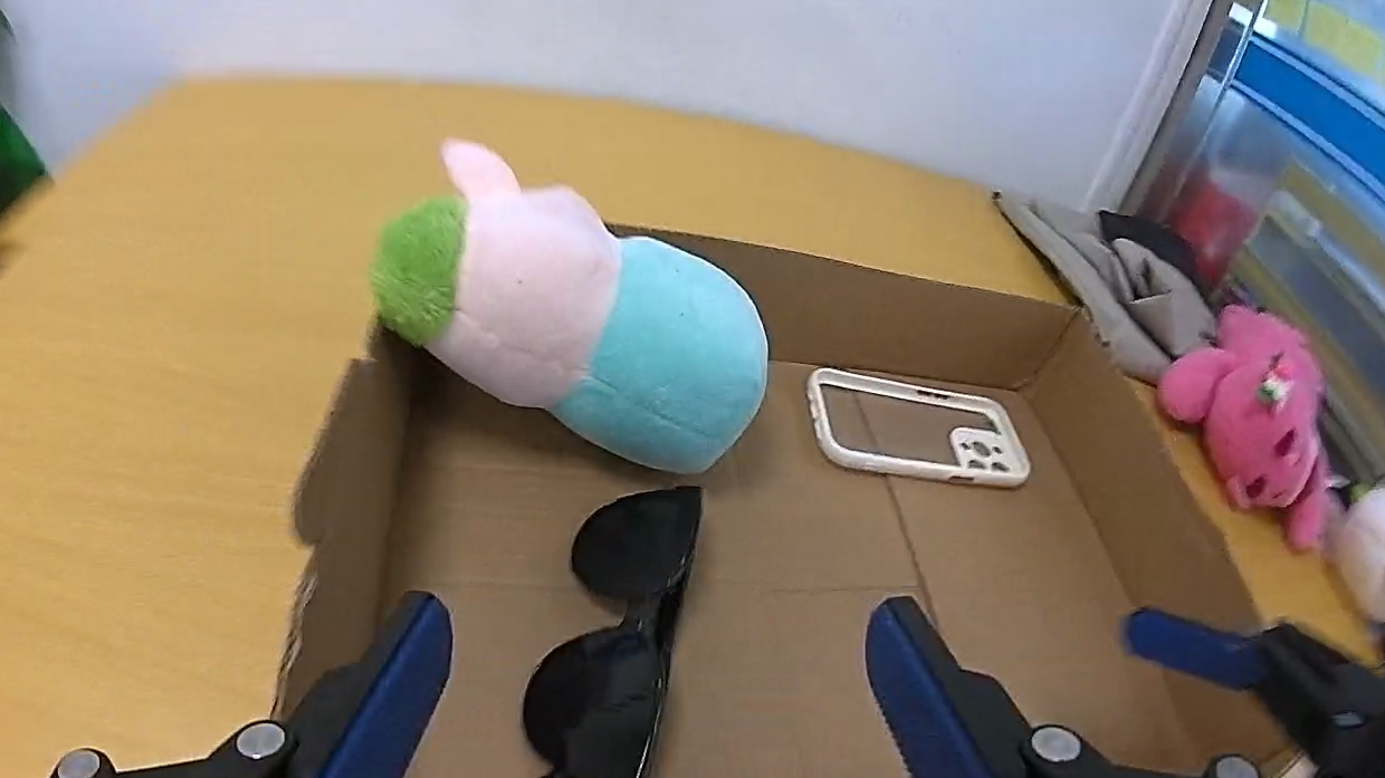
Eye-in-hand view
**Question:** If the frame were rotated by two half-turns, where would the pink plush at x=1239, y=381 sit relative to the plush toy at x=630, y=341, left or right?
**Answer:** right

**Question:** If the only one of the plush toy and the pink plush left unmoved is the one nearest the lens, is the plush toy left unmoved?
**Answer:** yes

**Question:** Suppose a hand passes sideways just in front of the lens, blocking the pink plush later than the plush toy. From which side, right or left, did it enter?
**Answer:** left

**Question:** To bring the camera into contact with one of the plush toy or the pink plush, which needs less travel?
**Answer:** the plush toy

